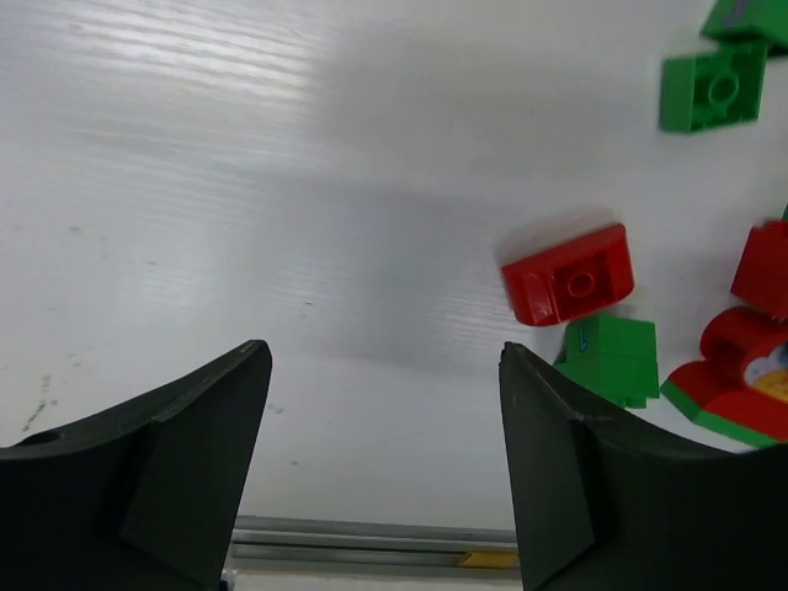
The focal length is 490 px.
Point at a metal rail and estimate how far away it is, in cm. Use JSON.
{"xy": [371, 536], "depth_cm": 31.7}
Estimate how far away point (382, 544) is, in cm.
32.0
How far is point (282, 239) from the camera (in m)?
0.231
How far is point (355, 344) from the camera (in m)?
0.258
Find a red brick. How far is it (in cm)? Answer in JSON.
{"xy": [569, 275], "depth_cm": 23.1}
